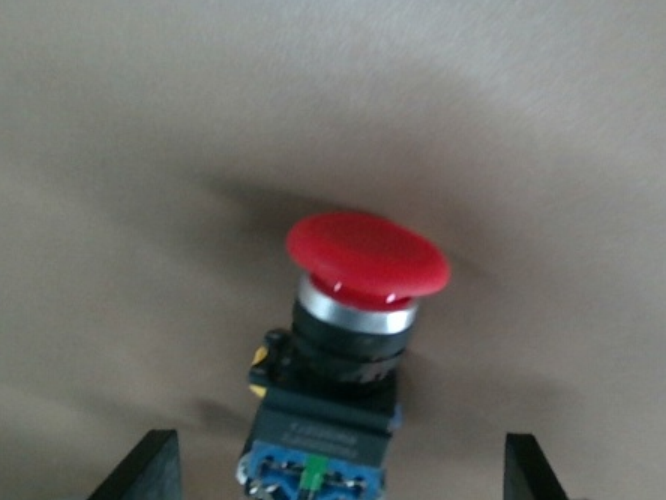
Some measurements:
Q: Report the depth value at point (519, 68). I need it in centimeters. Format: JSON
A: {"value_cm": 14.1}
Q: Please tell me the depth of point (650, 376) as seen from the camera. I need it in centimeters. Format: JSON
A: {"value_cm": 16.1}
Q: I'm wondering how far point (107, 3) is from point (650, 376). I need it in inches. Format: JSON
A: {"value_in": 7.0}
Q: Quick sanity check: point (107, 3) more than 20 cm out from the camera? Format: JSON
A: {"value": false}
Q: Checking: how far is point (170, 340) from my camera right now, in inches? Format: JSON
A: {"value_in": 6.7}
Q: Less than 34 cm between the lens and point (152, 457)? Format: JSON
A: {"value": true}
